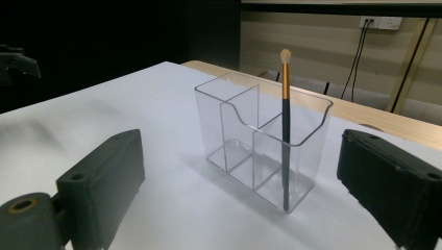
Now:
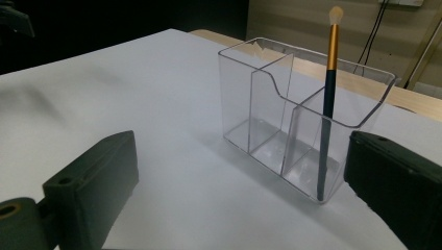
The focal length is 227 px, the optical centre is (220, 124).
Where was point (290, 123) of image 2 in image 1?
[253, 145]
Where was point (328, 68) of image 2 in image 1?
[283, 97]
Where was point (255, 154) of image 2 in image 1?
[233, 173]
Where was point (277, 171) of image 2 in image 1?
[251, 186]
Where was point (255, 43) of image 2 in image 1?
[227, 77]
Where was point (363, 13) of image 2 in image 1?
[347, 37]
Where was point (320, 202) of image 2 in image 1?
[286, 212]
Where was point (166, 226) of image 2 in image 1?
[152, 238]
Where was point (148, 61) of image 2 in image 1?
[143, 93]
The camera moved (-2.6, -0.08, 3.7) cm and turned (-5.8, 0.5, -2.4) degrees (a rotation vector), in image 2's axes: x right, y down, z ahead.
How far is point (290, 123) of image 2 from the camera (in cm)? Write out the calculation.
Match in image 1: (253, 145)
Lens distortion: small
With the camera's turn undone = (253, 145) rotated by (5.8, -0.5, 2.4) degrees = (250, 123)
Parallax in x = 250 - 290 = -40 px
Pixels from centre = 250 - 220 = 30 px
Depth = (focal length * move right - pixels from centre * move ahead) / parallax = (227 * (-2.6) - 30 * 3.7) / (-40) = (-590.2 - 111) / (-40) = -701.2 / (-40) = 17.5 cm
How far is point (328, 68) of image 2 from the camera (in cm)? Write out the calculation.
Match in image 1: (283, 97)
Lens distortion: small
With the camera's turn undone = (283, 97) rotated by (5.8, -0.5, 2.4) degrees = (283, 76)
Parallax in x = 283 - 328 = -45 px
Pixels from centre = 283 - 220 = 63 px
Depth = (focal length * move right - pixels from centre * move ahead) / parallax = (227 * (-2.6) - 63 * 3.7) / (-45) = (-590.2 - 233.1) / (-45) = -823.3 / (-45) = 18.3 cm
